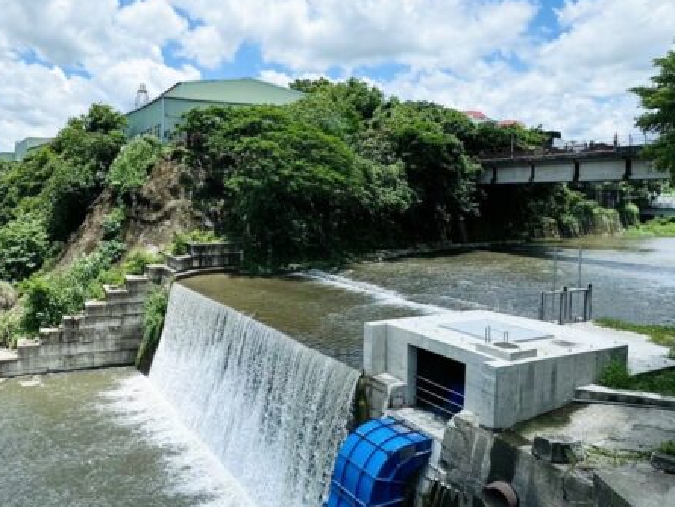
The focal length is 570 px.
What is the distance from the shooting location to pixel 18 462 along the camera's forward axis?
475 inches

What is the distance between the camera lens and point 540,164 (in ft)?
113

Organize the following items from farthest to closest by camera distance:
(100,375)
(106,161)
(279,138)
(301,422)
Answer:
(106,161) → (279,138) → (100,375) → (301,422)

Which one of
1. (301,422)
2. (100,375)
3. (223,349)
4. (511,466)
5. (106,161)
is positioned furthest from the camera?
(106,161)

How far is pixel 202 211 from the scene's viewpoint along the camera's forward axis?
2683 centimetres

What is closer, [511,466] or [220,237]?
[511,466]

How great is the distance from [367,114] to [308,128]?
18.3 meters

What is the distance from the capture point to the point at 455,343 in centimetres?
910

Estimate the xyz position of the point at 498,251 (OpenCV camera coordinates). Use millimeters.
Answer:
(8920, -222, 34726)

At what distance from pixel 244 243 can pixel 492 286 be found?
9.85m

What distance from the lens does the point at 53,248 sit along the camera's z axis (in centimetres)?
2827

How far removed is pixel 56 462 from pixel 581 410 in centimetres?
1042

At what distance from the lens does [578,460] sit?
7451mm

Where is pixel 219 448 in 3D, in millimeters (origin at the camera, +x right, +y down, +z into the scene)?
(-2776, 4492, 13270)

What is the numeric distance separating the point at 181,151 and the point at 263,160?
6381mm

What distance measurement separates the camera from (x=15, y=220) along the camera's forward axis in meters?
32.1

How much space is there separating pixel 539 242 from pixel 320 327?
101ft

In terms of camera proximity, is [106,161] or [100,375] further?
[106,161]

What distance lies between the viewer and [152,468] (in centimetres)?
1238

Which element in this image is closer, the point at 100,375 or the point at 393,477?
the point at 393,477

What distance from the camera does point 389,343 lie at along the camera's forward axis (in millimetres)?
10207

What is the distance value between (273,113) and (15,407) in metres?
17.0

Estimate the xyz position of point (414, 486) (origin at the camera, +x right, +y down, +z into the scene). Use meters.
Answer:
(1.04, 3.29, 8.65)
